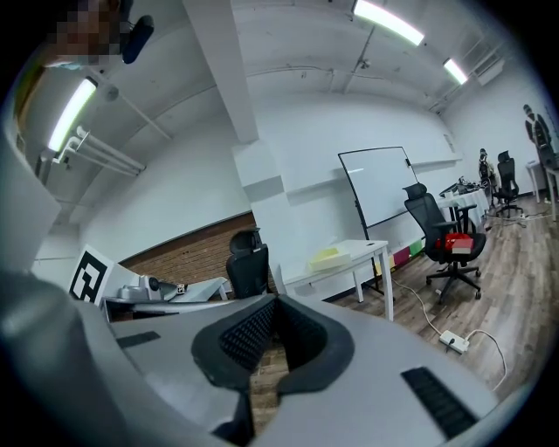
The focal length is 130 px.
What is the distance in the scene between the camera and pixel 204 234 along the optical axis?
1.516 m

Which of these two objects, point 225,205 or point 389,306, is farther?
point 225,205

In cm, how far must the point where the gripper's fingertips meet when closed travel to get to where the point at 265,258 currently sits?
110.6

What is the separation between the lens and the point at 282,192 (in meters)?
1.392

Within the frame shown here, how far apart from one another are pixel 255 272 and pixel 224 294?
749 mm

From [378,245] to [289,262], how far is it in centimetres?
76.1

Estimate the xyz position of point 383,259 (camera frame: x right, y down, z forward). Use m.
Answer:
(0.748, 0.238, 0.793)

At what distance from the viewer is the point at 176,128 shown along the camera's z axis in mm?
1487

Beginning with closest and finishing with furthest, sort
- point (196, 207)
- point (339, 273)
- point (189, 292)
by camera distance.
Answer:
1. point (339, 273)
2. point (189, 292)
3. point (196, 207)

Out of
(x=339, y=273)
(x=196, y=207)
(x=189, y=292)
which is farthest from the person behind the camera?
(x=196, y=207)

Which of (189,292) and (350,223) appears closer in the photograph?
(189,292)

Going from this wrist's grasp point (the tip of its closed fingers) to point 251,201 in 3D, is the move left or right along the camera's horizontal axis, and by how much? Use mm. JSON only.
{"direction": "left", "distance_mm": 285}

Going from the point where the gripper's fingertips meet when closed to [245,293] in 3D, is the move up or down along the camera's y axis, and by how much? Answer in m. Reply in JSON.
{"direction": "down", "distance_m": 0.426}

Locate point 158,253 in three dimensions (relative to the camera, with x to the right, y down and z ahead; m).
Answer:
(-1.738, 0.387, 1.488)

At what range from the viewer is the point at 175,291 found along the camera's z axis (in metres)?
0.956

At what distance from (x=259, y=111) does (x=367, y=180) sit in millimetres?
1707

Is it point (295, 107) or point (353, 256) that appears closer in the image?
point (353, 256)

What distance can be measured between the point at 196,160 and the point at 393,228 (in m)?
2.856

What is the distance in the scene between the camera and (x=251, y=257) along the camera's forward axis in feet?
3.165

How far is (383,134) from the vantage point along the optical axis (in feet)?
4.926

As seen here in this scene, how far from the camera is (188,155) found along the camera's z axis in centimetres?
147.6

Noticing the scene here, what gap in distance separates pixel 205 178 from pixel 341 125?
1.991 m

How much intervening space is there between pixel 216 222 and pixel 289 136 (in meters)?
1.388

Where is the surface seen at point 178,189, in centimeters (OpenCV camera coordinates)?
(-131.4, -48.3, 144.6)

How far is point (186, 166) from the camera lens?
1466 mm

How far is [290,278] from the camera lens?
0.766 meters

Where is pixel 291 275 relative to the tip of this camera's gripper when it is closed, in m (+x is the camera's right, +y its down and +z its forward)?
(0.085, 0.261, 0.712)
